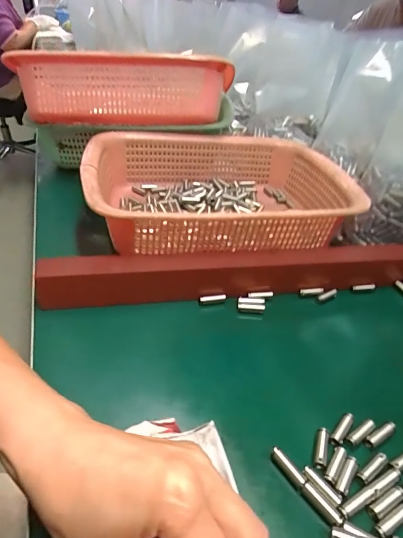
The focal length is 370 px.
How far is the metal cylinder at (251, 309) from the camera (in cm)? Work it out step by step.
Edges: (237, 307), (265, 309)
Real size ~ 2.6 cm
Size in the image = sqrt((265 - 237)**2 + (309 - 307)**2) = 28 px
Distance = focal length * real size / size in the image = 370 * 2.6 / 28 = 34.4 cm
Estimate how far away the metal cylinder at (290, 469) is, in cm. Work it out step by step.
Edges: (272, 450), (302, 486)
Real size ~ 2.9 cm
Size in the image = sqrt((302 - 272)**2 + (486 - 450)**2) = 47 px
Distance = focal length * real size / size in the image = 370 * 2.9 / 47 = 22.8 cm
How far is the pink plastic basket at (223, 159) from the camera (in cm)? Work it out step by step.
Edges: (82, 192), (366, 194)
Real size ~ 33.5 cm
Size in the image = sqrt((366 - 82)**2 + (194 - 192)**2) = 284 px
Distance = focal length * real size / size in the image = 370 * 33.5 / 284 = 43.6 cm
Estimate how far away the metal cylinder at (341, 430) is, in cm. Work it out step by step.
Edges: (351, 413), (333, 443)
Real size ~ 2.3 cm
Size in the image = sqrt((351 - 333)**2 + (443 - 413)**2) = 35 px
Distance = focal length * real size / size in the image = 370 * 2.3 / 35 = 24.3 cm
